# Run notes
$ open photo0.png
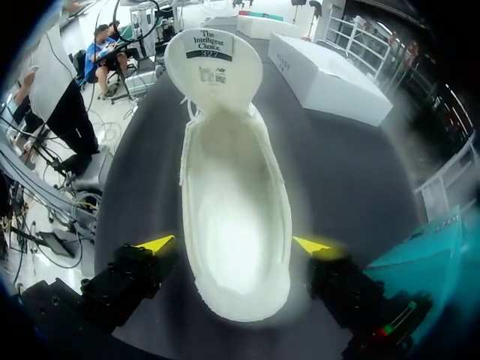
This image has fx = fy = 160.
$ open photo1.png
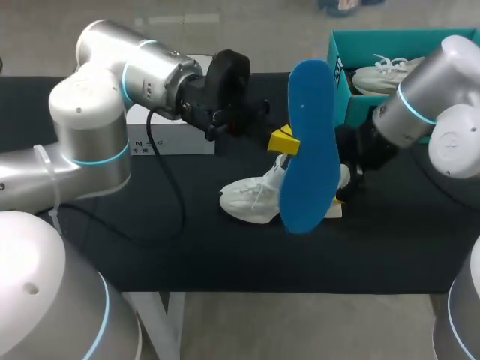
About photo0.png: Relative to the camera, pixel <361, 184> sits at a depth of 217 millimetres.
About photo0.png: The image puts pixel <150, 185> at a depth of 200 millimetres.
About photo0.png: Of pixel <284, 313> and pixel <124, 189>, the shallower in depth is pixel <284, 313>.
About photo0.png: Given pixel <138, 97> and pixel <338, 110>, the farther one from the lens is pixel <138, 97>.
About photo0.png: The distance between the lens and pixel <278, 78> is 355 millimetres.
